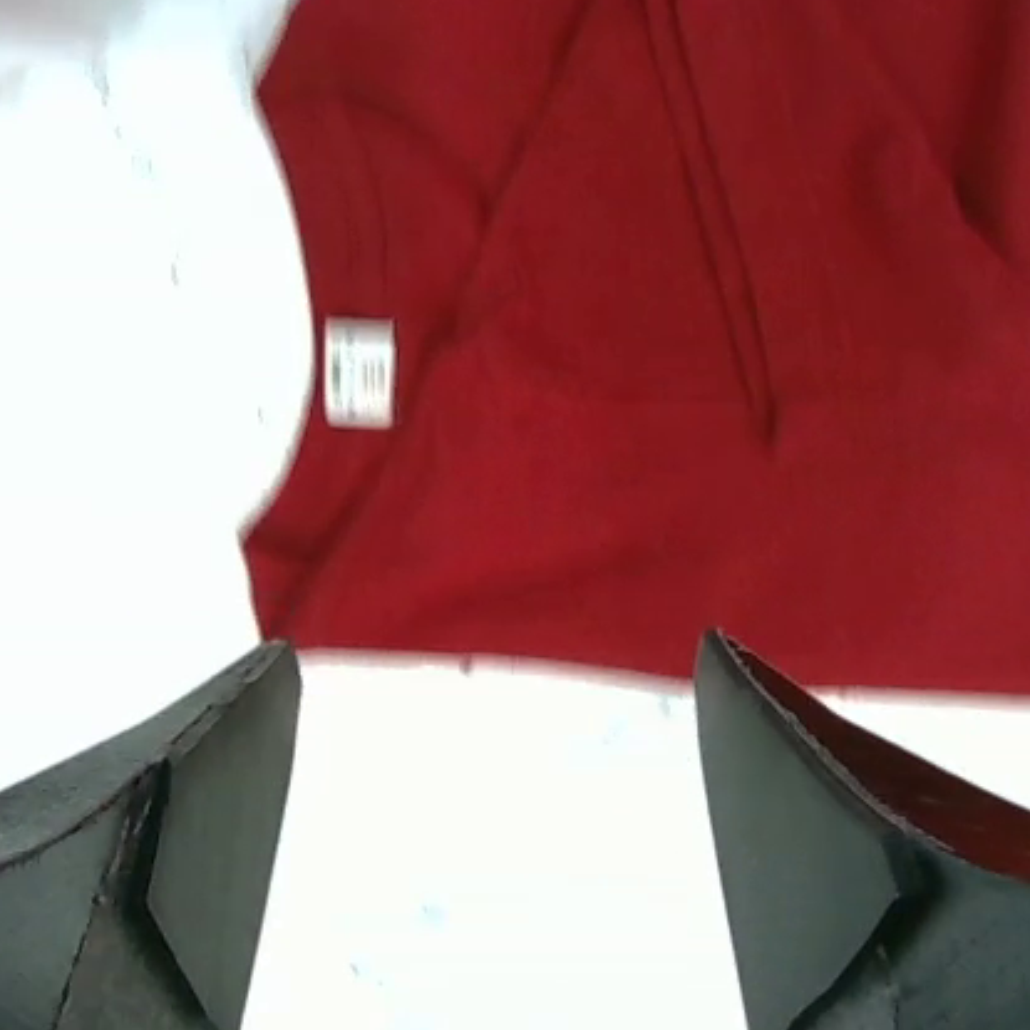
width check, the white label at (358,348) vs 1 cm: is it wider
yes
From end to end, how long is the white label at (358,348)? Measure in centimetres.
3.3 cm
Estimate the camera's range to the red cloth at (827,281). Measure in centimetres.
28.5 cm
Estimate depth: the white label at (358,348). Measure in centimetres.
30.5 cm
